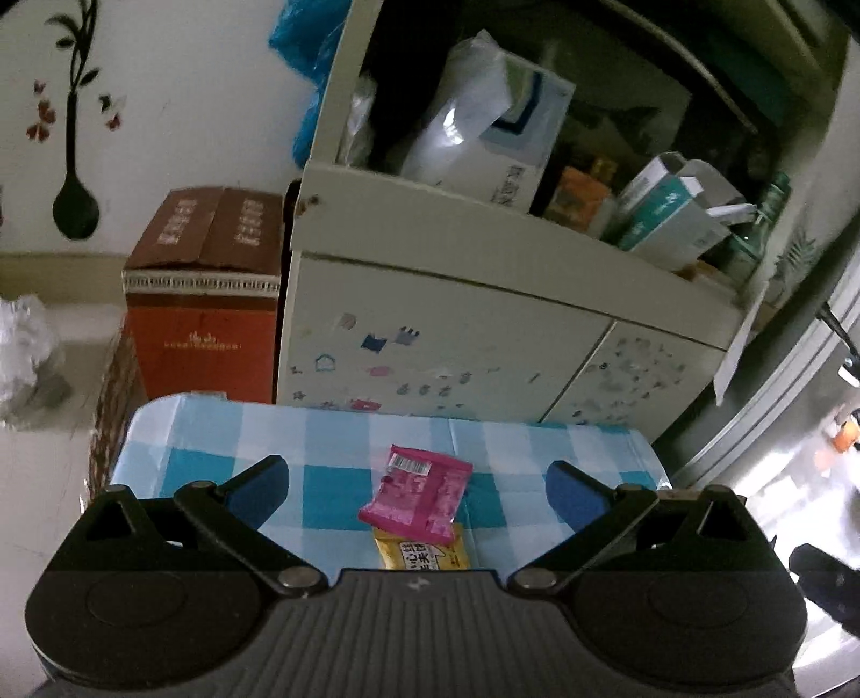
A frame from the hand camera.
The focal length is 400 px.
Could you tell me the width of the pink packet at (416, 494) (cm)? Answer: My estimate is 6.1 cm.
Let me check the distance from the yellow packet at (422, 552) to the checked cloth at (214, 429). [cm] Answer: Looks like 18.7 cm.
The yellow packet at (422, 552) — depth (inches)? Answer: Approximately 10.0 in.
